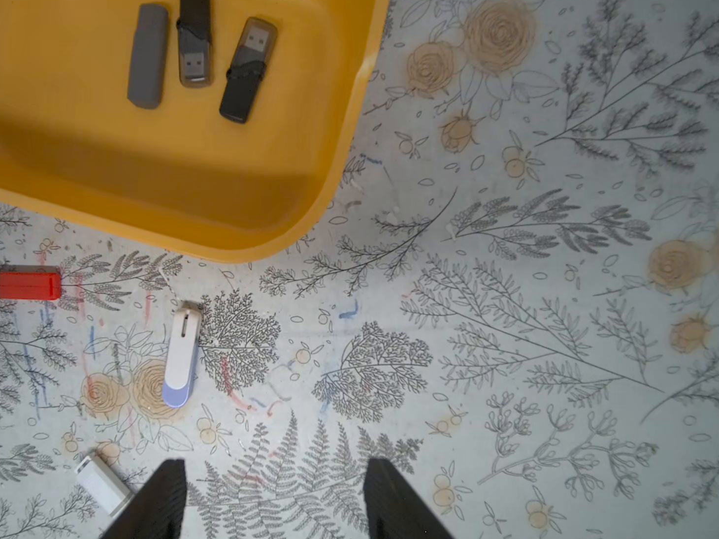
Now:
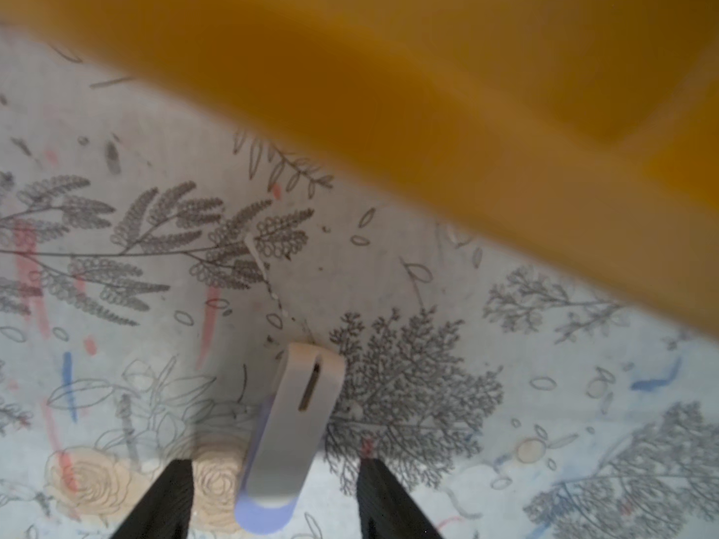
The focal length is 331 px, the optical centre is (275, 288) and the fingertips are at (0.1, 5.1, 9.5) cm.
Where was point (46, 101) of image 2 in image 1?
[88, 229]
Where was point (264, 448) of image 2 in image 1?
[169, 357]
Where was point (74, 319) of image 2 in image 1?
[95, 310]
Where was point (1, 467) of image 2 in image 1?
[62, 388]
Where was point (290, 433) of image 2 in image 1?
[179, 348]
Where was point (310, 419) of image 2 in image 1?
[186, 342]
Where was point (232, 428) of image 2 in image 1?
[162, 356]
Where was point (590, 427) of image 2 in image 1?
[327, 340]
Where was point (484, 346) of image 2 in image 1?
[264, 304]
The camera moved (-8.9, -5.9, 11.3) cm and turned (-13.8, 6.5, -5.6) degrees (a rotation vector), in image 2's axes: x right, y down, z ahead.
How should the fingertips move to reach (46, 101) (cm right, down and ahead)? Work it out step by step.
In image 1: (88, 229)
Lens distortion: small, but non-square pixels can throw off triangulation
Estimated depth ≈ 7.7 cm
Right of the camera ≈ -5.3 cm
Down from the camera ≈ -4.1 cm
Offset = (right, down, depth) − fingertips = (-5.3, -4.1, 7.7) − (0.1, 5.1, 9.5) = (-5.4, -9.2, -1.8) cm
Would the fingertips close on that exact spot? no
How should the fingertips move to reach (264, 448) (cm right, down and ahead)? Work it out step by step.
In image 1: (169, 357)
Lens distortion: small
Without the rotation = (169, 357) rotated by (13.8, -6.5, 5.6) degrees = (125, 265)
Shift in y = 265 − 448 = -183 px
Pixels from centre = 265 − 288 = -23 px
Depth = (focal length × move down − pixels from centre × move ahead) / shift = (331 × (-5.9) − (-23) × 11.3) / (-183) = (-1952.9 − (-259.9)) / (-183) = -1693 / (-183) = 9.3 cm
Right of the camera ≈ -0.3 cm
Down from the camera ≈ 4.2 cm
Offset = (right, down, depth) − fingertips = (-0.3, 4.2, 9.3) − (0.1, 5.1, 9.5) = (-0.4, -0.9, -0.2) cm
Would the fingertips close on that exact spot? yes
